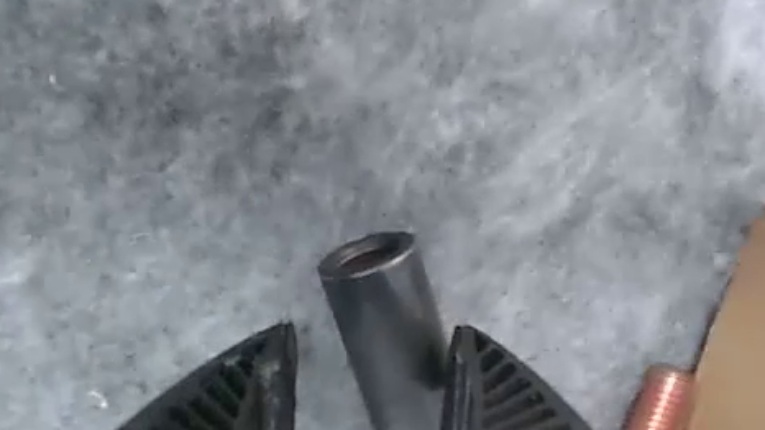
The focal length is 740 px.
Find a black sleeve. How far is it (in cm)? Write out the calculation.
Pixel: (388, 375)
Edge pixels: (348, 359), (443, 327)
Apparent size = sqrt((443 - 348)^2 + (359 - 327)^2) = 100 px
True size: about 1.7 cm
Depth = focal length * true size / apparent size = 740 * 1.7 / 100 = 12.6 cm
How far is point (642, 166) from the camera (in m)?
0.153
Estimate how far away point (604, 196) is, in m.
0.152
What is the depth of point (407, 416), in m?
0.124
